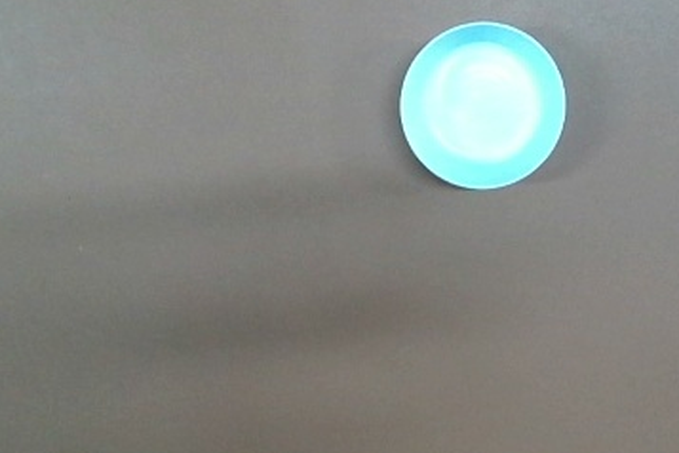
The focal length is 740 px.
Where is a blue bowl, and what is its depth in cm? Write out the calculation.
Location: (482, 103)
Edges: (482, 21), (482, 189)
Apparent size = 189 − 21 = 168 px
Actual size ≈ 12.2 cm
Distance = focal length × actual size ÷ apparent size = 740 × 12.2 ÷ 168 = 53.7 cm
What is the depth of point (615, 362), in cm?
61.4
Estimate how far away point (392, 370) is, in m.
0.625
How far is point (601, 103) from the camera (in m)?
0.567
